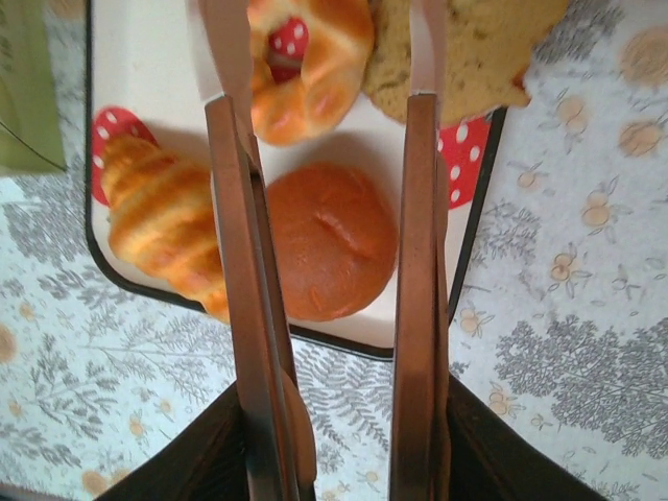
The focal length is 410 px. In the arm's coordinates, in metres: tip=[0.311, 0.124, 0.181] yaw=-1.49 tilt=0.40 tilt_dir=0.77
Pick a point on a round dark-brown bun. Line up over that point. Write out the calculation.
Round dark-brown bun: pixel (332, 219)
Where the gripper would land: (410, 262)
Gap right in the picture ≈ -0.036 m
Gap up in the picture ≈ 0.030 m
Picture right, in the arm's axes = (cos(yaw), sin(yaw)) = (cos(-1.49), sin(-1.49)) = (0.081, -0.997)
Picture up, in the arm's axes = (-sin(yaw), cos(yaw)) = (0.997, 0.081)
Move = gap right × picture right + gap up × picture up = -0.036 × (0.081, -0.997) + 0.030 × (0.997, 0.081) = (0.027, 0.038) m
Goal = tip + move = (0.311, 0.124) + (0.027, 0.038) = (0.338, 0.162) m
Distance to move = √(0.027² + 0.038²) = 0.047 m
Already lined up (within 0.02 m)? 0.047 ≥ 0.02, so no
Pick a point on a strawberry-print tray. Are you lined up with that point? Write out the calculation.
Strawberry-print tray: pixel (142, 93)
Where the gripper would land: (410, 262)
Gap right in the picture ≈ -0.181 m
Gap up in the picture ≈ 0.112 m
Picture right, in the arm's axes = (cos(yaw), sin(yaw)) = (cos(-1.49), sin(-1.49)) = (0.081, -0.997)
Picture up, in the arm's axes = (-sin(yaw), cos(yaw)) = (0.997, 0.081)
Move = gap right × picture right + gap up × picture up = -0.181 × (0.081, -0.997) + 0.112 × (0.997, 0.081) = (0.097, 0.190) m
Goal = tip + move = (0.311, 0.124) + (0.097, 0.190) = (0.408, 0.314) m
Distance to move = √(0.097² + 0.190²) = 0.213 m
Lined up (within 0.02 m)? 0.213 ≥ 0.02, so no
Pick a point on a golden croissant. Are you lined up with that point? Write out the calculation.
Golden croissant: pixel (157, 188)
Where the gripper would land: (410, 262)
Gap right in the picture ≈ -0.144 m
Gap up in the picture ≈ 0.048 m
Picture right, in the arm's axes = (cos(yaw), sin(yaw)) = (cos(-1.49), sin(-1.49)) = (0.081, -0.997)
Picture up, in the arm's axes = (-sin(yaw), cos(yaw)) = (0.997, 0.081)
Move = gap right × picture right + gap up × picture up = -0.144 × (0.081, -0.997) + 0.048 × (0.997, 0.081) = (0.036, 0.147) m
Goal = tip + move = (0.311, 0.124) + (0.036, 0.147) = (0.347, 0.271) m
Distance to move = √(0.036² + 0.147²) = 0.151 m
Lined up (within 0.02 m)? 0.151 ≥ 0.02, so no
